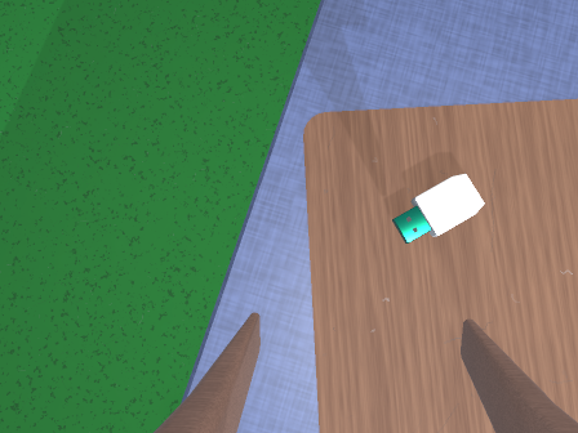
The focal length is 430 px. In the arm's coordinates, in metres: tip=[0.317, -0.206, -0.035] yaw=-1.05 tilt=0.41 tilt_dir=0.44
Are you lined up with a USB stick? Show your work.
USB stick: at (439, 209)
Where the gripper would land: (350, 318)
Gap right in the picture ≈ 0.036 m
Gap up in the picture ≈ 0.046 m
Picture right, in the arm's axes = (cos(yaw), sin(yaw)) = (cos(-1.05), sin(-1.05)) = (0.498, -0.867)
Picture up, in the arm's axes = (-sin(yaw), cos(yaw)) = (0.867, 0.498)
Move = gap right * picture right + gap up * picture up = 0.036 * (0.498, -0.867) + 0.046 * (0.867, 0.498) = (0.058, -0.008) m
Target = tip + move = (0.317, -0.206) + (0.058, -0.008) = (0.375, -0.214) m
Distance to move = sqrt(0.058^2 + (-0.008)^2) = 0.059 m
Lined up (within 0.02 m)? 0.059 >= 0.02, so no
